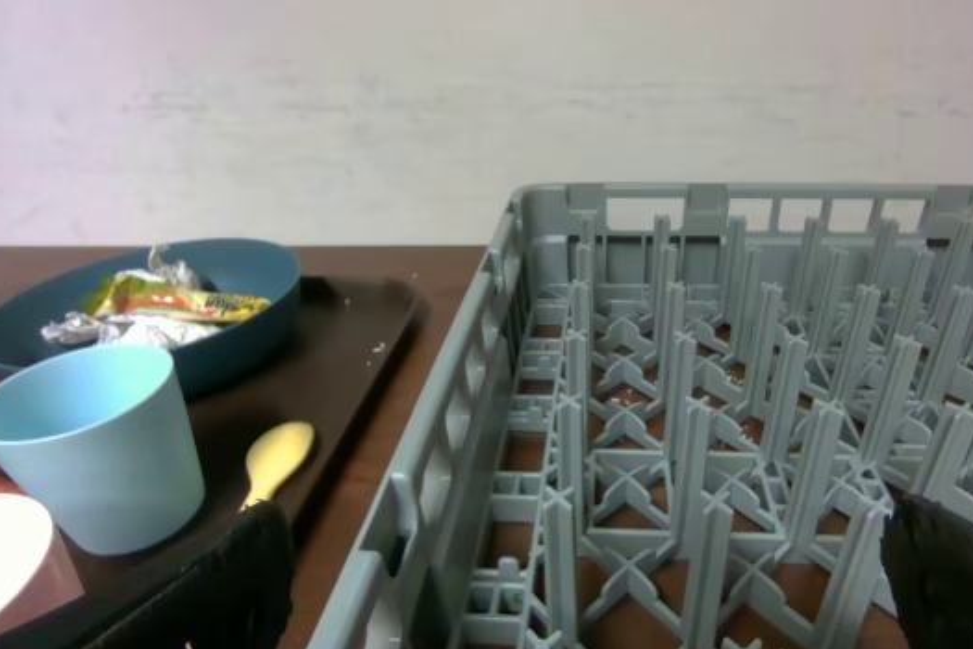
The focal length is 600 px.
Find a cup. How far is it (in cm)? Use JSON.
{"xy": [106, 390], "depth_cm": 30.1}
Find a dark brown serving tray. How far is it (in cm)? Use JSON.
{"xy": [315, 386], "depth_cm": 41.0}
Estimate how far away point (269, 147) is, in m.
0.575
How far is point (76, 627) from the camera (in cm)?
6.1
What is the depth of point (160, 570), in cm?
7.2
